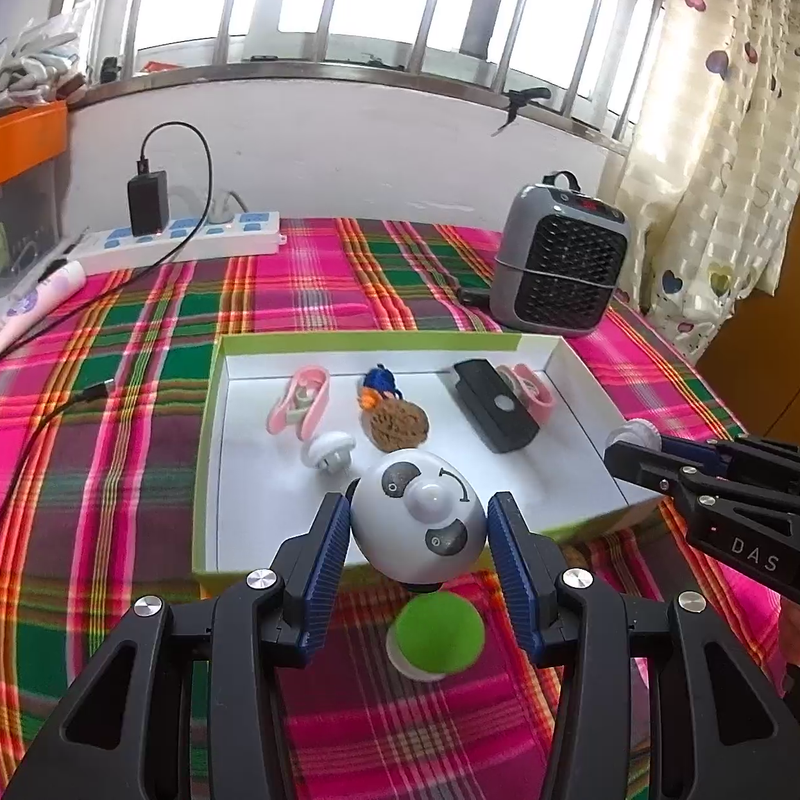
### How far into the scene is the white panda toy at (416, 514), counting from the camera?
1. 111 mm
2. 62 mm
1. 111 mm

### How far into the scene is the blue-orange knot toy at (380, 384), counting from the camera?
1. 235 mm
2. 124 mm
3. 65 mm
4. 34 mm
1. 235 mm

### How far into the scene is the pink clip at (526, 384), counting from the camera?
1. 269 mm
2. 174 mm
1. 269 mm

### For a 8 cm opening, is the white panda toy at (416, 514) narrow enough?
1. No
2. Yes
2. Yes

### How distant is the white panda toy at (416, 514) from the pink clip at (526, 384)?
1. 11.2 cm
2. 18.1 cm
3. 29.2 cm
2. 18.1 cm

